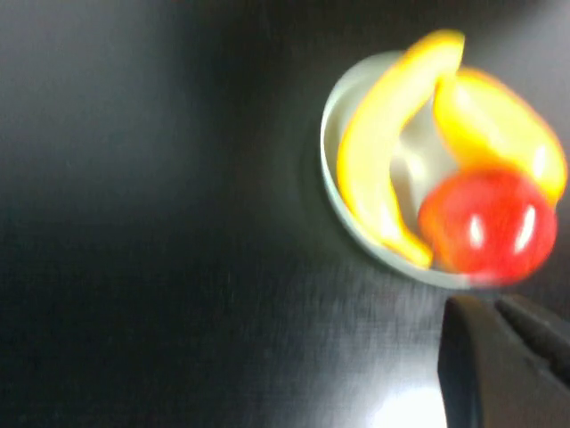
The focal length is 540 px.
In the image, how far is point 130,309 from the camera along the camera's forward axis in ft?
1.034

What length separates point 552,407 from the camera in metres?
0.065

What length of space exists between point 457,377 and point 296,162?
0.284 metres

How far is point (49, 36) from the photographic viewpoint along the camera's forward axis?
1.242 ft

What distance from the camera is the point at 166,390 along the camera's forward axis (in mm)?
303

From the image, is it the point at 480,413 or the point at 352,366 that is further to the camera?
the point at 352,366

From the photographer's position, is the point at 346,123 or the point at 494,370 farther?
the point at 346,123

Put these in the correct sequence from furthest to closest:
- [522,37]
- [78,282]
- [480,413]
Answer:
[522,37], [78,282], [480,413]

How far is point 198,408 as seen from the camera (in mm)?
302

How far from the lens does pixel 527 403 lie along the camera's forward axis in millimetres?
66

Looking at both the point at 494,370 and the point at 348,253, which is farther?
the point at 348,253

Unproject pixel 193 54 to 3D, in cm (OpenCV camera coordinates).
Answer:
(-6.4, -12.1, 39.2)

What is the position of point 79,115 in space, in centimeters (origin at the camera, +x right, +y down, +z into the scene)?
(-13.4, -7.0, 36.0)

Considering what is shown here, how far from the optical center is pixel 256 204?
0.356 meters

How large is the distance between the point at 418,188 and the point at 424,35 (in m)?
0.142

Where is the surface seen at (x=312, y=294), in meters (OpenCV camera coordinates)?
(0.019, 0.046, 0.339)

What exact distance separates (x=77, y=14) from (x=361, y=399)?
327 millimetres

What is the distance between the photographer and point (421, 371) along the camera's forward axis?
334 millimetres

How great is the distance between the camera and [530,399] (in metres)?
0.067

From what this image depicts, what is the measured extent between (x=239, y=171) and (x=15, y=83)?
15.8cm

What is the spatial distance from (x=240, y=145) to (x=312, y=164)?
52 mm

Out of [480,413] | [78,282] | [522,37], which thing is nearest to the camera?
[480,413]

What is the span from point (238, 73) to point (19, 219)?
17.9cm
